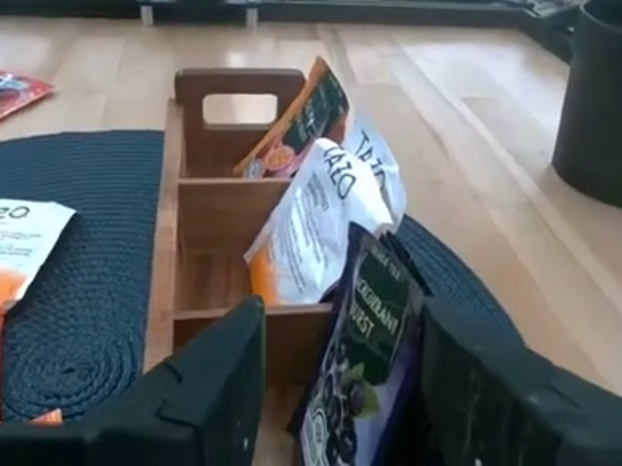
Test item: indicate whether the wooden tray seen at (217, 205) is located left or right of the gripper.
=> left
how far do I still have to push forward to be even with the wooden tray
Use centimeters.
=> 12.3 cm
